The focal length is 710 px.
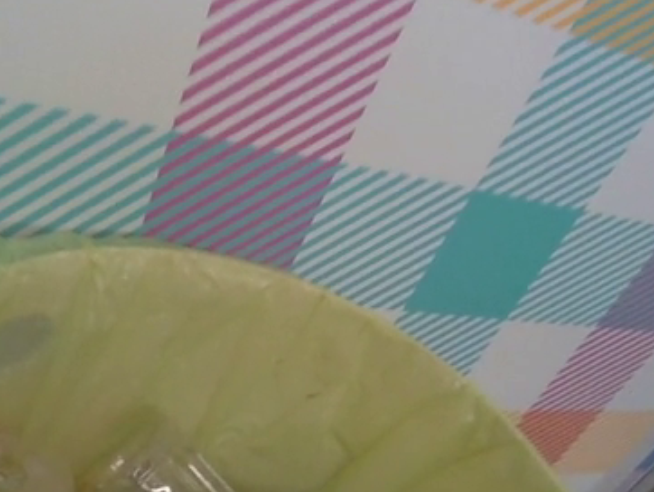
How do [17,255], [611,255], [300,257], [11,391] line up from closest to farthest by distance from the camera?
[17,255] → [11,391] → [300,257] → [611,255]

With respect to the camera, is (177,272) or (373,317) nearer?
(177,272)

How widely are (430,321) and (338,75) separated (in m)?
0.190

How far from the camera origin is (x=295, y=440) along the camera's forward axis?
0.359 meters

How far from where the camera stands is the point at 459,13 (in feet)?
1.093

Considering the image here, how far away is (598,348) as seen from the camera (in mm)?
554

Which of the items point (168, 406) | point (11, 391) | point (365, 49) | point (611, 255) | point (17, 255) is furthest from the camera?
point (611, 255)

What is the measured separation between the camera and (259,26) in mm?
299

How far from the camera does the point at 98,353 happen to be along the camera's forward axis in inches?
12.19

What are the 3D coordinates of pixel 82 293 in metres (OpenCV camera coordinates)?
(-0.101, 0.020, 0.285)

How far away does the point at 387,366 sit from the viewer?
0.331m

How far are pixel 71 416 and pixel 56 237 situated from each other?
0.316 ft

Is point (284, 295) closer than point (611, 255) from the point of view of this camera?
Yes

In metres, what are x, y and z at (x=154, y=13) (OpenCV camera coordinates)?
(-0.068, -0.090, 0.279)

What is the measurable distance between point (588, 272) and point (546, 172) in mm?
106

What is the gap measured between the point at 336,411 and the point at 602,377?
317 mm

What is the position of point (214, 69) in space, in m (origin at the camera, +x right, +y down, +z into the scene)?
(-0.048, -0.074, 0.302)

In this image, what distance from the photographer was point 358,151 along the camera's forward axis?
1.170ft

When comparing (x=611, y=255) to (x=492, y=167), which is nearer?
(x=492, y=167)

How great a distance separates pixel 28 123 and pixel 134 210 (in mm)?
64

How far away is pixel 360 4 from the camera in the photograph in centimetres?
31.1

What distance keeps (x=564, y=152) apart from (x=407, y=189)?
0.311ft

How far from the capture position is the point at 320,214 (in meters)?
0.371
